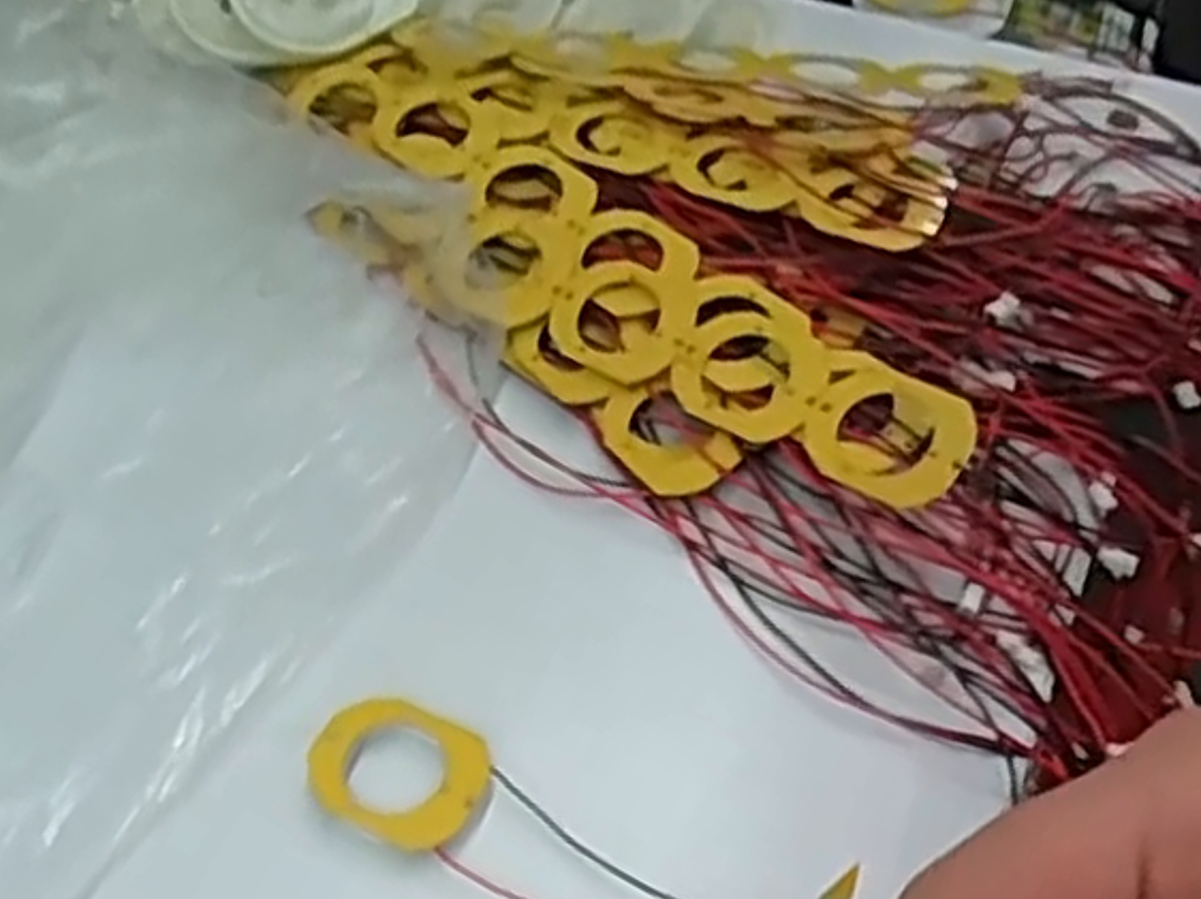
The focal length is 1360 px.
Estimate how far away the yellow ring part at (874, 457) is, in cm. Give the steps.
Edge pixels: (815, 400), (965, 468)
Actual size ~ 4.0 cm
Apparent size = sqrt((965 - 815)**2 + (468 - 400)**2) = 165 px
Distance from the camera = focal length * actual size / apparent size = 1360 * 4.0 / 165 = 33.0 cm
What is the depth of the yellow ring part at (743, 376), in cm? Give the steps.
Edge pixels: (670, 376), (822, 376)
Actual size ~ 3.9 cm
Apparent size = 822 - 670 = 152 px
Distance from the camera = focal length * actual size / apparent size = 1360 * 3.9 / 152 = 34.9 cm
